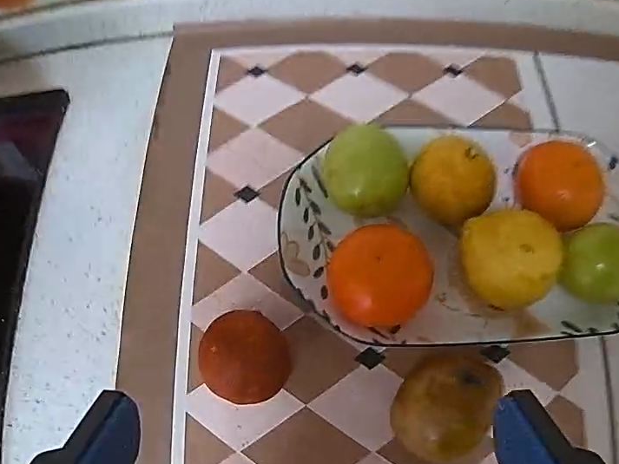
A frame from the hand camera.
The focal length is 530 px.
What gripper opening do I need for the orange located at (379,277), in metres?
0.061 metres
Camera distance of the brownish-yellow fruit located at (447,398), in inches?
10.4 inches
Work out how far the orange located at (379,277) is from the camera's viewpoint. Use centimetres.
29.6 centimetres
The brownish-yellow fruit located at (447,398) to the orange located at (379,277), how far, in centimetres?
7.7 centimetres
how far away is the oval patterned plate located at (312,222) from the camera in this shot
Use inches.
14.1 inches
